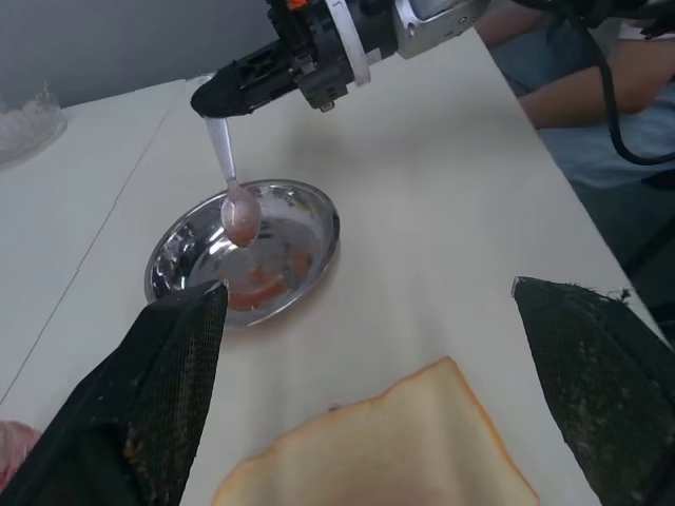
The point at 141,298 is how far from the camera? Roughly is fine.
I'd estimate 30 cm.
What's the camera depth reading for the point at 424,445? Roughly is fine.
The point at 424,445 sits about 18 cm away.
Guess how far the point at 52,376 is from the lens. Roughly is fine.
It's roughly 27 cm from the lens.
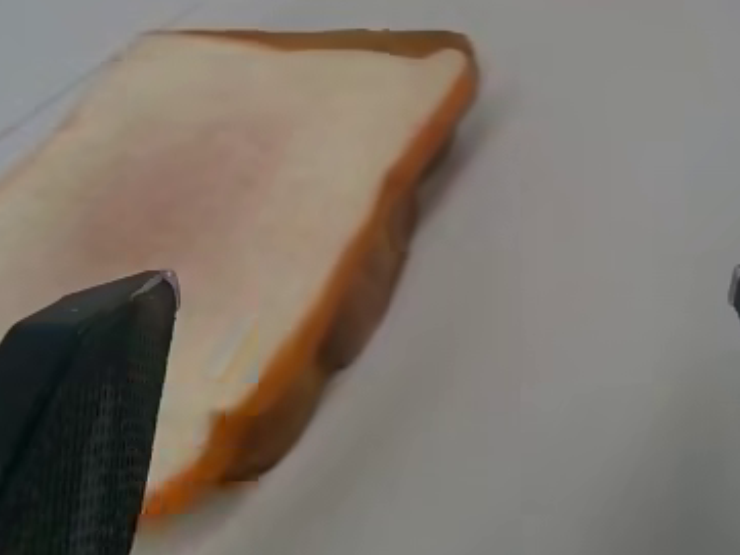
The point at 388,510 is how far from the camera? Roughly is fine.
I'd estimate 17 cm.
What's the camera depth reading for the point at 308,488? Roughly is fine.
The point at 308,488 sits about 18 cm away.
Guess how far the point at 232,269 is from the lens. Roughly is fine.
It's roughly 18 cm from the lens.
